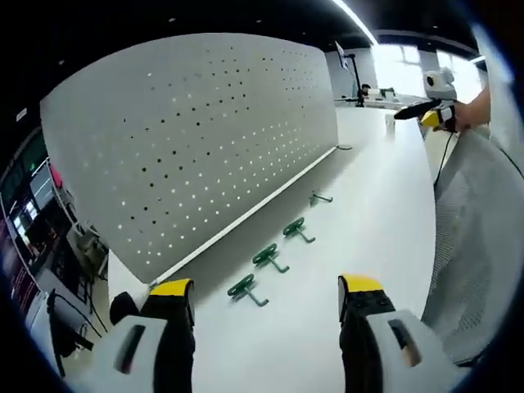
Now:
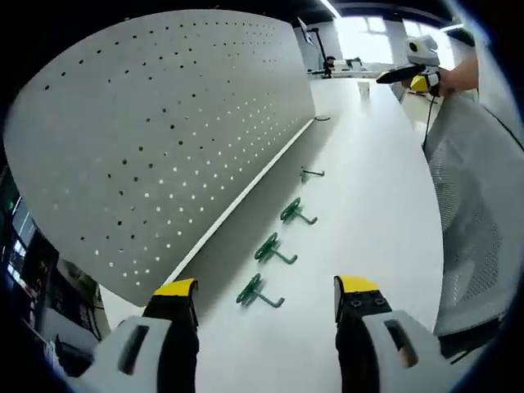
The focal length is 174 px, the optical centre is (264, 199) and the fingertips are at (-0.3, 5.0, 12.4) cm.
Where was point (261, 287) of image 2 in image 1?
[252, 287]
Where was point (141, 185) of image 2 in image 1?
[169, 182]
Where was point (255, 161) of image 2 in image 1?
[272, 180]
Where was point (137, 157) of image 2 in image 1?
[170, 159]
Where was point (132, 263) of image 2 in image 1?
[147, 244]
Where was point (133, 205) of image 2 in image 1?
[160, 196]
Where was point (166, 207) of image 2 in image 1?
[187, 204]
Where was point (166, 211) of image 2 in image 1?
[187, 208]
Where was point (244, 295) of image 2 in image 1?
[235, 289]
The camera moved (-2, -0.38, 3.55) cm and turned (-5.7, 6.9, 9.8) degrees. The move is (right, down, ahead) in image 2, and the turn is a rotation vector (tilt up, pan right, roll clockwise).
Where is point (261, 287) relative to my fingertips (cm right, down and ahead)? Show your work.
Same point in image 1: (252, 287)
Lens distortion: small
With the camera's turn undone = (252, 287) rotated by (5.7, -6.9, -9.8) degrees = (245, 270)
Disparity in y = 270 - 287 = -17 px
Pixels from centre = 270 - 199 = 71 px
Depth = (focal length · move down - pixels from centre · move ahead) / disparity = (174 · (-0.38) - 71 · 3.55) / (-17) = (-66.12 - 252.05) / (-17) = -318.17 / (-17) = 18.7 cm
Right of the camera ≈ -0.4 cm
Down from the camera ≈ 10.3 cm
From the fingertips = (right, down, depth) - fingertips = (-0.4, 10.3, 18.7) - (-0.3, 5.0, 12.4) = (-0.1, 5.3, 6.3) cm
Between the fingers? no
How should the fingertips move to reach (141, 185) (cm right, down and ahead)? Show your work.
Same point in image 1: (169, 182)
Lens distortion: too large to triangulate
Estimated depth ≈ 17.1 cm
Right of the camera ≈ -14.9 cm
Down from the camera ≈ -1.7 cm
From the fingertips = (right, down, depth) - fingertips = (-14.9, -1.7, 17.1) - (-0.3, 5.0, 12.4) = (-14.6, -6.7, 4.7) cm
Between the fingers? no
